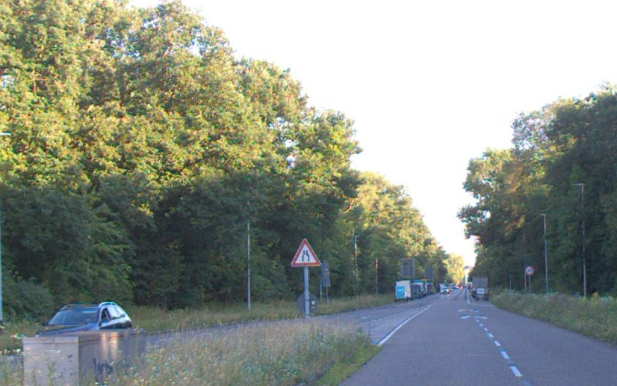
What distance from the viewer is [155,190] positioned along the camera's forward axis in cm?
7457

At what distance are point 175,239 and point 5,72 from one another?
1627 cm

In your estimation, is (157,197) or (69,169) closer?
(69,169)

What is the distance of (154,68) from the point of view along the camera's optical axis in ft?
251

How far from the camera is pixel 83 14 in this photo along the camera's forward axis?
64597 mm

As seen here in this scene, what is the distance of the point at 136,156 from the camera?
74.1 metres

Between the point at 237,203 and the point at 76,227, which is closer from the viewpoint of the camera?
the point at 76,227

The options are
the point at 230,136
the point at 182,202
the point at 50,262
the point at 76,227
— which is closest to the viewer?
the point at 76,227

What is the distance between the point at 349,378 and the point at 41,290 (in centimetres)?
4101

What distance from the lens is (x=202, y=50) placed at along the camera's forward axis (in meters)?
78.8

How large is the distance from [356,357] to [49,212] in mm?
36337

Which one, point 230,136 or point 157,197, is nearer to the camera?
point 157,197

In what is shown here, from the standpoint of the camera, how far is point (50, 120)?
63557mm

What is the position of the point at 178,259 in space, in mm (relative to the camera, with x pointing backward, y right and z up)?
(-78628, -8301, -4091)

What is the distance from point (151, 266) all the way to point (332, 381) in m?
59.8

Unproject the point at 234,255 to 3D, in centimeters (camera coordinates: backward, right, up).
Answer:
(-7594, -460, -371)

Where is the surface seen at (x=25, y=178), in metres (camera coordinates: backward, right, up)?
(-63.38, -14.35, 0.66)

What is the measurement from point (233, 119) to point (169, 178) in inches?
213

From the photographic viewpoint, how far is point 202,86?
79706 mm

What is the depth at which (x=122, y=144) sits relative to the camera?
235 feet

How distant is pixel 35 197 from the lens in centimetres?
6105

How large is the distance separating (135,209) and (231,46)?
14.9 meters

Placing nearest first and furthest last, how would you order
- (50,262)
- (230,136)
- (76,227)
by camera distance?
(76,227) → (50,262) → (230,136)
